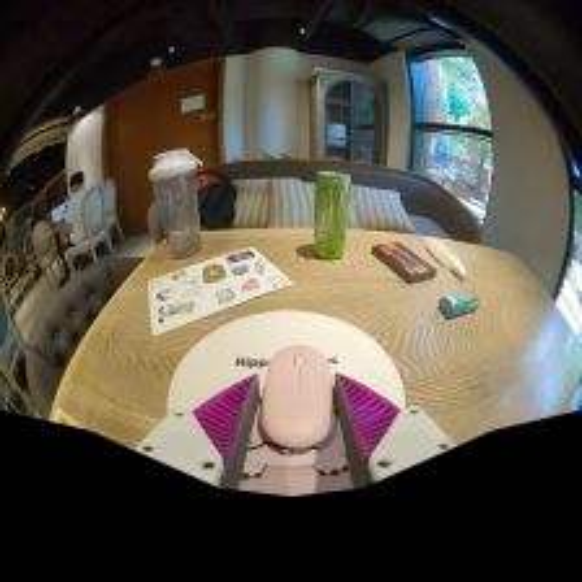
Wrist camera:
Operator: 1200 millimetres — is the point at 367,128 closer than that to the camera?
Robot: No
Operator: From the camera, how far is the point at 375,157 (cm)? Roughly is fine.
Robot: 221 centimetres
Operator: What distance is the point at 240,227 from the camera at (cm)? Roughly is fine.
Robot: 115 centimetres
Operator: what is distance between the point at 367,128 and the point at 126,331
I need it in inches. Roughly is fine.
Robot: 111 inches
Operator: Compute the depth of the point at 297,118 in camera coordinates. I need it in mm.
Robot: 2071 millimetres
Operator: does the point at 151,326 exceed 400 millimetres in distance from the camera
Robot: No
